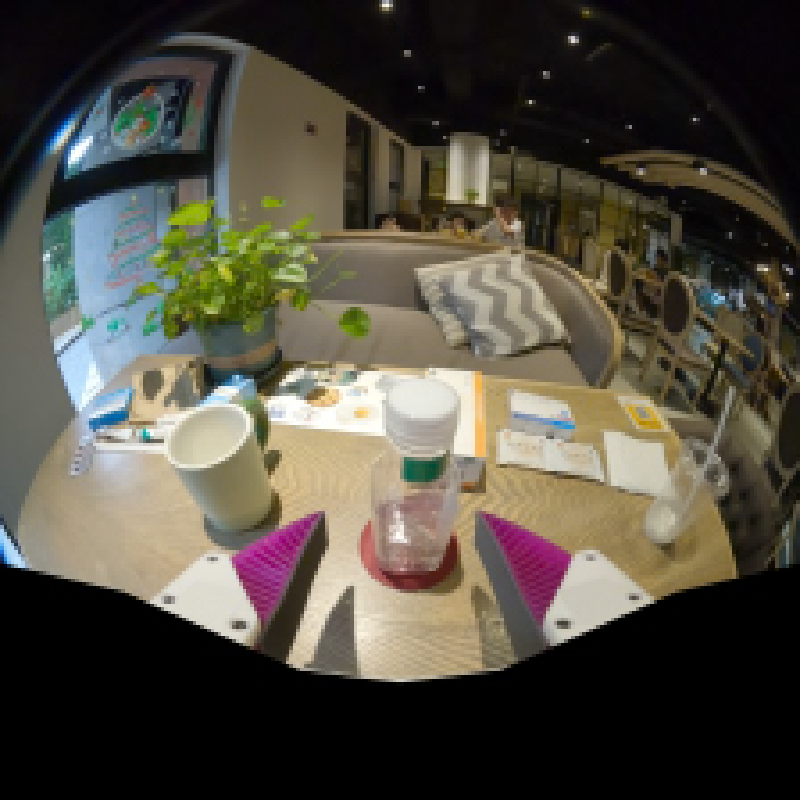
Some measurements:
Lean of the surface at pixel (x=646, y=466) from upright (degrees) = 89
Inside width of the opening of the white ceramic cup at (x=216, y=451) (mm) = 78
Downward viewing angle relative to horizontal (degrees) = 36
